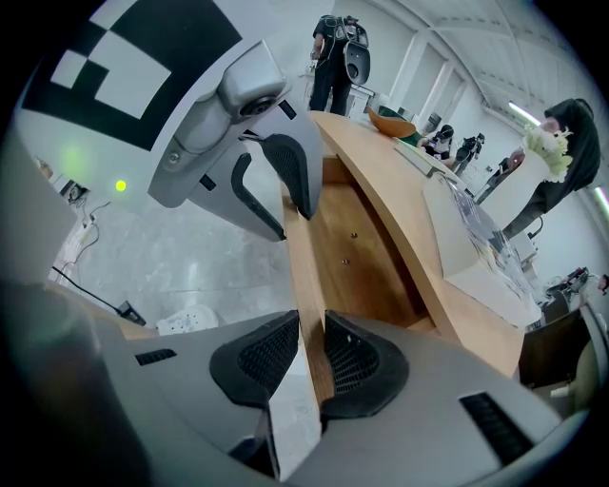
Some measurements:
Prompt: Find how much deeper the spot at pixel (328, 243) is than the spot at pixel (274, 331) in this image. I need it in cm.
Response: roughly 14.4 centimetres

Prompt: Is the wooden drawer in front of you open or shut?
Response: It's open.

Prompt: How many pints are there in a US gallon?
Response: Eight pints.

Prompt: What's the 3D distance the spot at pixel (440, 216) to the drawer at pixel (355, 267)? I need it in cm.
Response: roughly 12.9 centimetres

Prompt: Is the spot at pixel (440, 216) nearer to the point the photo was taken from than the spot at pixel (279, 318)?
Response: no

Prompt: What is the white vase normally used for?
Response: It is used for holding and displaying flowers.

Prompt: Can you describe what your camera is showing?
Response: Dark-tipped grippers are at the edge of a light wooden piece of furniture in a bright, white-walled room, with people and equipment in the background.

